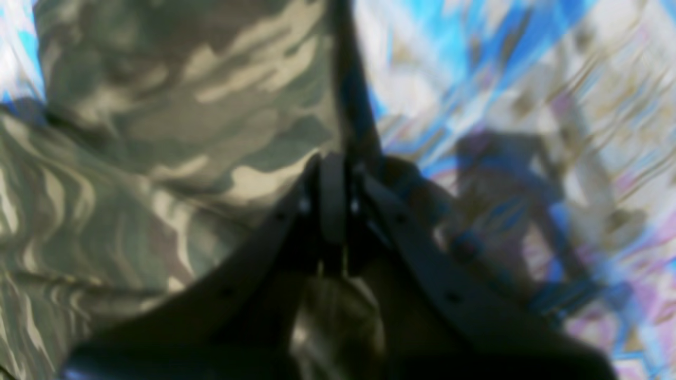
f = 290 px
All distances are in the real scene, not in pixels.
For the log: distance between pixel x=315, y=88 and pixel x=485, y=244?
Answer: As the crow flies, pixel x=315, y=88 to pixel x=485, y=244 is 11.6cm.
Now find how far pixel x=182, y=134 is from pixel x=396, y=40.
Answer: distance from pixel x=396, y=40 to pixel x=182, y=134 is roughly 11.8cm
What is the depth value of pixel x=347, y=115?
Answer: Pixel x=347, y=115 has a depth from the camera of 13.9cm.
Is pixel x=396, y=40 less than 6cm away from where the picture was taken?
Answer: No
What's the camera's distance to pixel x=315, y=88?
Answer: Pixel x=315, y=88 appears at a camera distance of 13.9cm.
